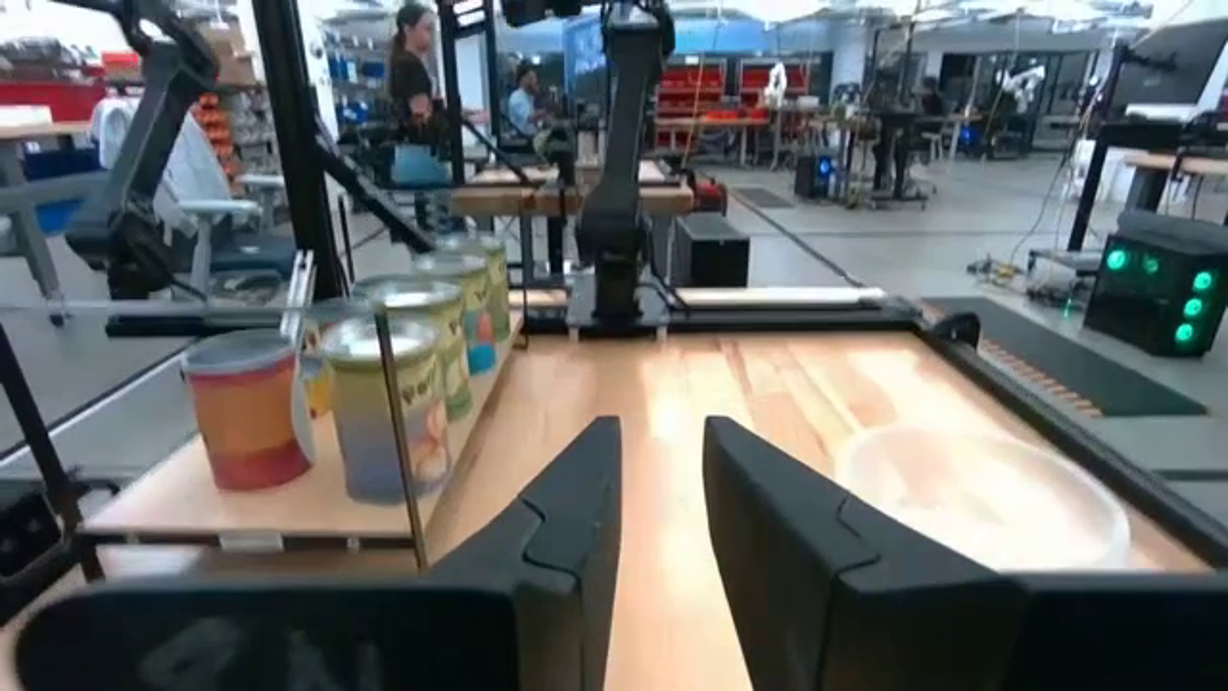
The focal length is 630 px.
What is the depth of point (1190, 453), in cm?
197.0
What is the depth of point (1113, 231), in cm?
291.7
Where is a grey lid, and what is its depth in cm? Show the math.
Location: (403, 290)
Edge pixels: (363, 292), (461, 292)
Size in pixels = 461 - 363 = 98 px
Actual size ~ 6.9 cm
Distance from the camera = focal length * actual size / size in pixels = 630 * 6.9 / 98 = 44.4 cm
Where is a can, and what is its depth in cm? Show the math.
Location: (240, 365)
Edge pixels: (231, 333), (274, 487)
Size in pixels = sqrt((274 - 231)**2 + (487 - 333)**2) = 160 px
Actual size ~ 10.1 cm
Distance from the camera = focal length * actual size / size in pixels = 630 * 10.1 / 160 = 39.8 cm
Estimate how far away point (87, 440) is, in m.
2.14
